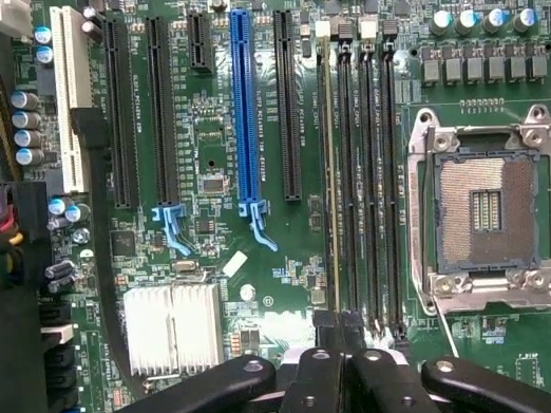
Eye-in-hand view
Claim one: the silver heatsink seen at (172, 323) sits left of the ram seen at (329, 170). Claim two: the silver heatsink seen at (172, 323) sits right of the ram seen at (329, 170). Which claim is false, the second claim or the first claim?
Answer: the second claim
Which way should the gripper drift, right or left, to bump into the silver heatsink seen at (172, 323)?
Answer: left
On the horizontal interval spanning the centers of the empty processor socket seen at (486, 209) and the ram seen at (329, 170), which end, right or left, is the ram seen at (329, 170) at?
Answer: left
